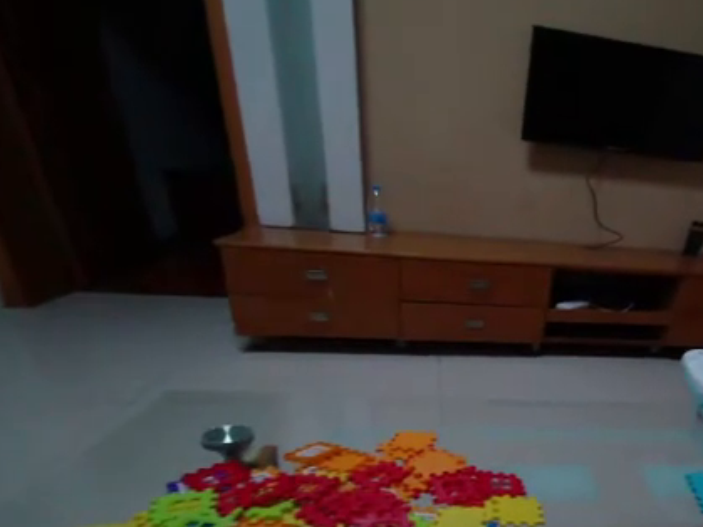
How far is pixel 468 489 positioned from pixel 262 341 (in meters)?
1.630

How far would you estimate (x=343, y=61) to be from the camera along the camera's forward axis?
2.047m

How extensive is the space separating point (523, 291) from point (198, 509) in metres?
1.542

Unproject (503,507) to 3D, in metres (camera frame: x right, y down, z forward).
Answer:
(0.133, 0.319, 0.476)

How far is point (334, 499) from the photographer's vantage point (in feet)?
1.667

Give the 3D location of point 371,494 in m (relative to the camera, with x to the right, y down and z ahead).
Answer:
(0.004, 0.296, 0.508)

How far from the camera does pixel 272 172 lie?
2.217 meters

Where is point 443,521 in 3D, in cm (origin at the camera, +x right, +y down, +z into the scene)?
(6.9, 32.1, 46.5)

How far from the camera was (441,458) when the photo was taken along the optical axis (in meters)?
0.570

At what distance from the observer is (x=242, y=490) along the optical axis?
555 mm

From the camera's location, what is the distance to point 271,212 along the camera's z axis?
2.247 m

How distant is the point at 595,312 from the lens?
1980mm

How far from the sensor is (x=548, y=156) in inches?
81.10

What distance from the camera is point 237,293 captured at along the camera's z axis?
6.523 feet
